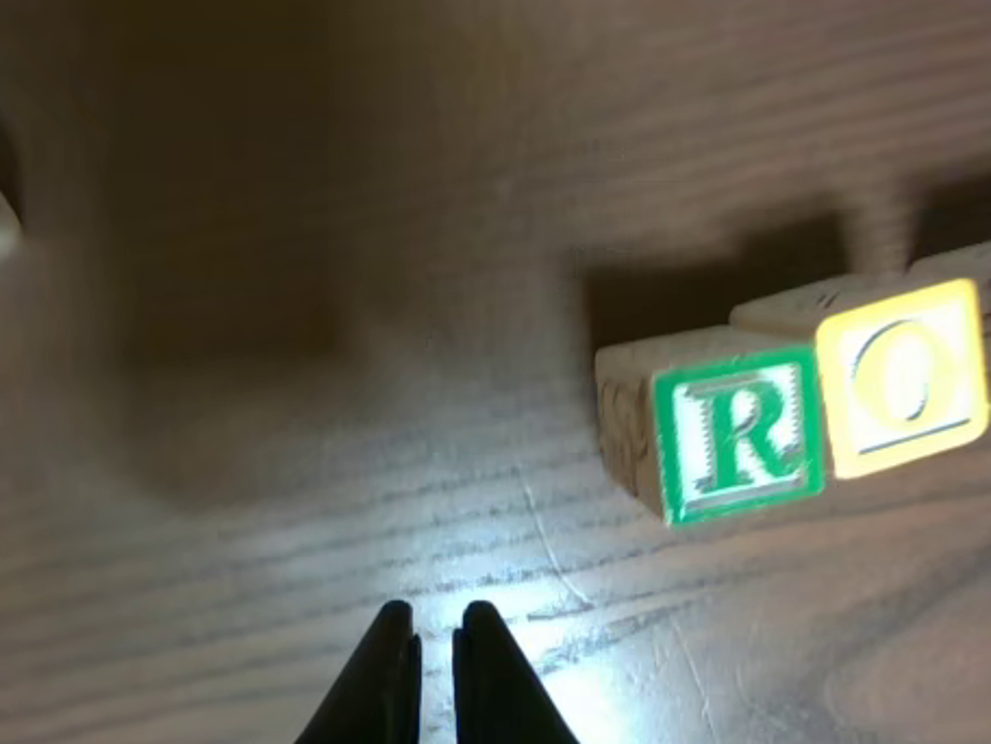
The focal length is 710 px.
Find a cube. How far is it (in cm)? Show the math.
Pixel: (709, 392)
Endpoints: (603, 443), (817, 405)
Size in pixels = √((817 - 603)² + (443 - 405)²) = 217 px
True size ≈ 4.0 cm
Distance from the camera = focal length × true size / size in pixels = 710 × 4.0 / 217 = 13.1 cm
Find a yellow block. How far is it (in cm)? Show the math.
Pixel: (900, 366)
Endpoints: (891, 298), (919, 457)
Size in pixels = √((919 - 891)² + (457 - 298)²) = 161 px
True size ≈ 2.9 cm
Distance from the camera = focal length × true size / size in pixels = 710 × 2.9 / 161 = 12.8 cm
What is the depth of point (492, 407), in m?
0.15
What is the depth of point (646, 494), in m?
0.13
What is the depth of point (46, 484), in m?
0.14
